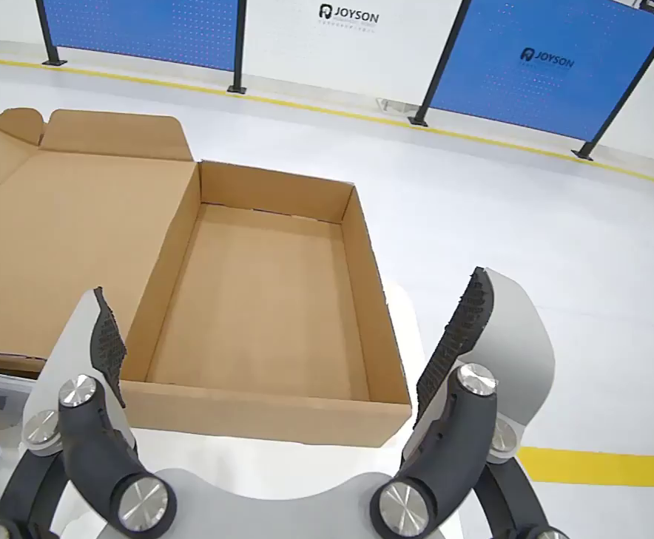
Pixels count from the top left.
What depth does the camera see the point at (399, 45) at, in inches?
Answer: Close to 92.1 in.
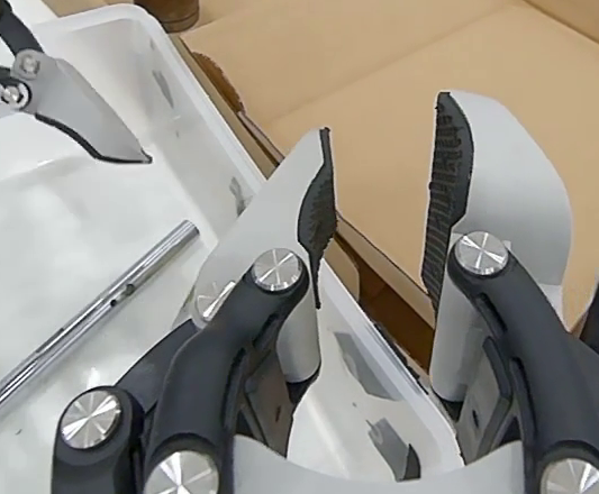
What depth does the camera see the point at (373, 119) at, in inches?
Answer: Close to 13.6 in.
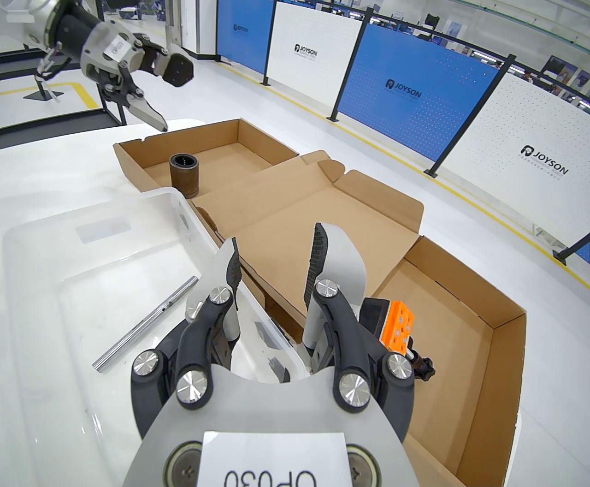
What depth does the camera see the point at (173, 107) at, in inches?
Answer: Close to 87.6 in.
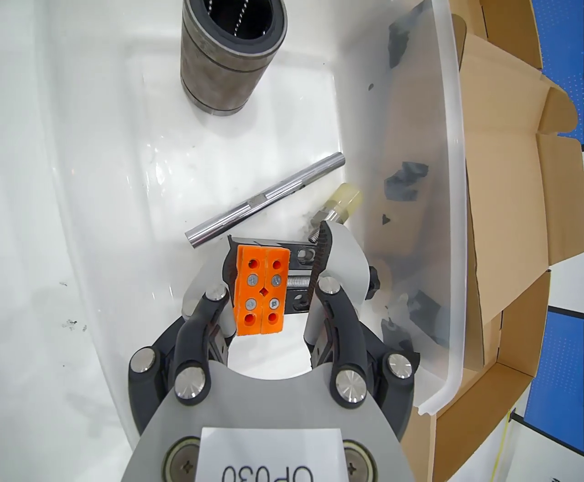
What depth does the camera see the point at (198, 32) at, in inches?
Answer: Close to 3.9 in.
